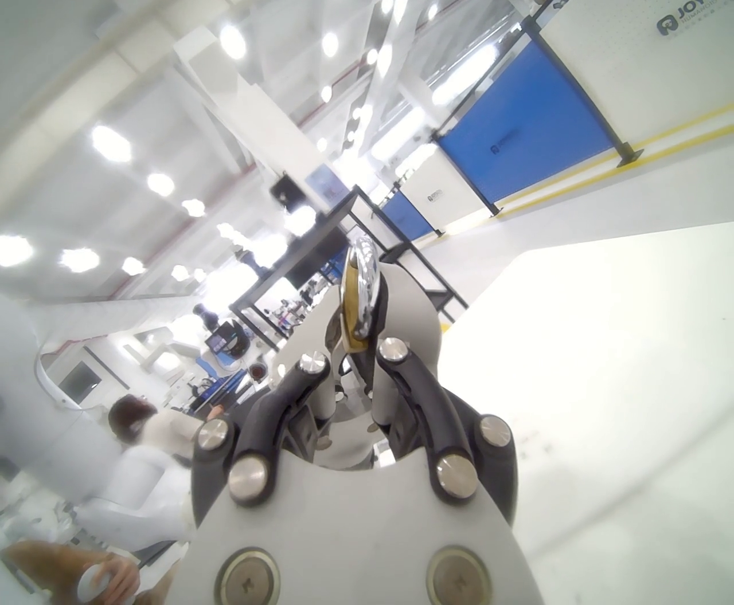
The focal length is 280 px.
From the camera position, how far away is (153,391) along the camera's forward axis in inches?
181.18

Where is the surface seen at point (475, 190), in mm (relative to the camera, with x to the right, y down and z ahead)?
(1325, -1172, 3152)

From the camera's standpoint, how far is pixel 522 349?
1.370 ft

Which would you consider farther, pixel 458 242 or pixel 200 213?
pixel 200 213

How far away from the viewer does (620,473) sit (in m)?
0.21

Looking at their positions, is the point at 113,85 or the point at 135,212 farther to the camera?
the point at 135,212

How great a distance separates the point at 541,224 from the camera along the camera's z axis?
214.5cm

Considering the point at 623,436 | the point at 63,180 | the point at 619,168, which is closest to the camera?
the point at 623,436

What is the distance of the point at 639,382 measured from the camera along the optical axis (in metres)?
0.26

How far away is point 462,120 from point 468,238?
4.265 ft

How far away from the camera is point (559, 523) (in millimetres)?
220

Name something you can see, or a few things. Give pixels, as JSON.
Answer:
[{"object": "brass padlock", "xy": [362, 279]}]

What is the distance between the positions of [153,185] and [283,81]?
2.10 metres

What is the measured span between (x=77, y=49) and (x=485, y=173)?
3.69 m

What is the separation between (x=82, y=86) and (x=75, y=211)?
1584mm

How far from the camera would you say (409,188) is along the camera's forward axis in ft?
13.36

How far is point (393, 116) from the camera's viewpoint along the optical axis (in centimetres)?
481.1

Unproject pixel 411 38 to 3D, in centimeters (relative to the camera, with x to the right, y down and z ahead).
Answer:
(70.2, -351.1, 364.2)
